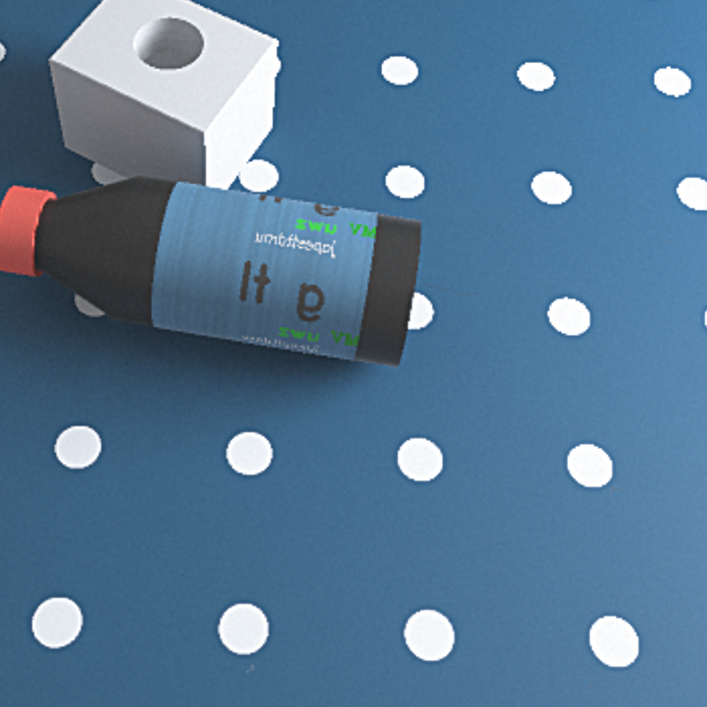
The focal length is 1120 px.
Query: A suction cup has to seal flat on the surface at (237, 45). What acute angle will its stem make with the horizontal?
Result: 90 degrees
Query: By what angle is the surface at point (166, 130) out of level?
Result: 90 degrees
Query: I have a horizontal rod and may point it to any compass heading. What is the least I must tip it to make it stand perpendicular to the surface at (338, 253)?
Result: 80 degrees
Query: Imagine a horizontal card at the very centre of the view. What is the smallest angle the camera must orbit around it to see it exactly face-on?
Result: 28 degrees
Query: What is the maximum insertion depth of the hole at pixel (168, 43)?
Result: 0.7 in
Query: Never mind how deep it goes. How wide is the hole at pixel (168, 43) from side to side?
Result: 1.0 in
